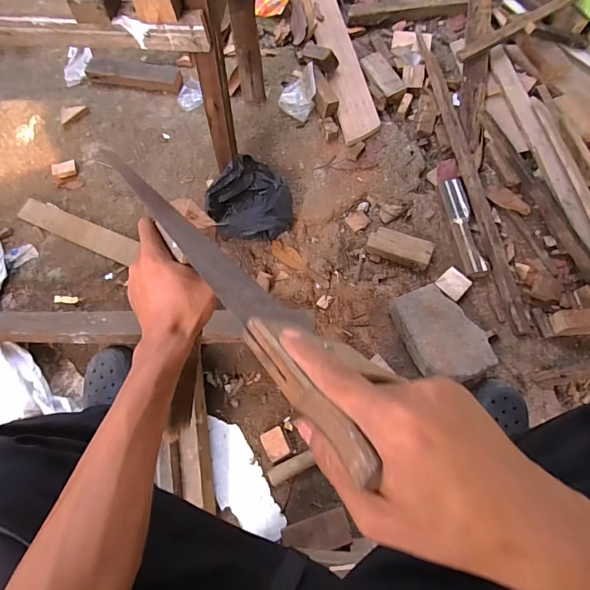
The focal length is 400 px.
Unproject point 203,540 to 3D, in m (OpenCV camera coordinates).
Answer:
(-0.094, 0.251, 0.415)

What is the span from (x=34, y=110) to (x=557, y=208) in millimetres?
1385

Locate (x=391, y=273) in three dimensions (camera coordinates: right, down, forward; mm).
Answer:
(220, -49, 914)

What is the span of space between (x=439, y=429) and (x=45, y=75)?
145.3 cm

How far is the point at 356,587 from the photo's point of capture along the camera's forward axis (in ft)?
1.256

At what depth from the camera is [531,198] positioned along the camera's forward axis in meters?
0.943

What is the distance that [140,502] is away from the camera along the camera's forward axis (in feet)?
1.015

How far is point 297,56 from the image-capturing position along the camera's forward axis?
45.22 inches

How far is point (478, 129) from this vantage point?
1.002 meters

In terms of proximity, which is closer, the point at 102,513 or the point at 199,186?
the point at 102,513

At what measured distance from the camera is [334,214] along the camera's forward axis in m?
0.976

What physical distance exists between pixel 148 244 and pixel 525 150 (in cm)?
98.0

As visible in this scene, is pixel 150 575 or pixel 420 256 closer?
pixel 150 575

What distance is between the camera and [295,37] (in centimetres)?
116.9

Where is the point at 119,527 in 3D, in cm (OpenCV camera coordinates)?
(-12.6, 16.7, 29.0)

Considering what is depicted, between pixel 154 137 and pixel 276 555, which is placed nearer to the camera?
pixel 276 555

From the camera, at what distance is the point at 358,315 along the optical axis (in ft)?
2.865

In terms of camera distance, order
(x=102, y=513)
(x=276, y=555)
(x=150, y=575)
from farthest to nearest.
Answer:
(x=276, y=555) → (x=150, y=575) → (x=102, y=513)

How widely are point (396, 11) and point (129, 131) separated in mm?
837

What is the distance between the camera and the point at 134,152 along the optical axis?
1.042 metres

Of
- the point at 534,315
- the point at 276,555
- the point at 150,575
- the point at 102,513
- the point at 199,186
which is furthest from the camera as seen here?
the point at 199,186

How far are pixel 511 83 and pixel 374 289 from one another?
67.0 cm

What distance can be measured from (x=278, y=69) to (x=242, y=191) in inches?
17.66
